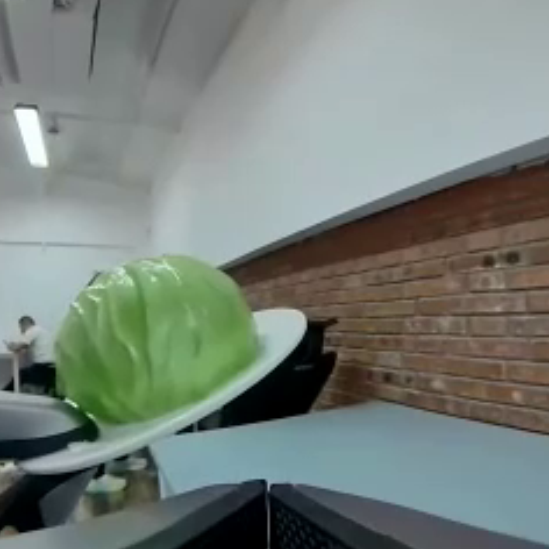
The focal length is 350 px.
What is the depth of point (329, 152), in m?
1.230
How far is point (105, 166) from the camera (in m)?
4.105
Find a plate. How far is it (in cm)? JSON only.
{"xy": [91, 454], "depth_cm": 11.5}
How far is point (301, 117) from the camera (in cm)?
138.7
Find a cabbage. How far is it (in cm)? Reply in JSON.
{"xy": [154, 333], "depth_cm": 12.8}
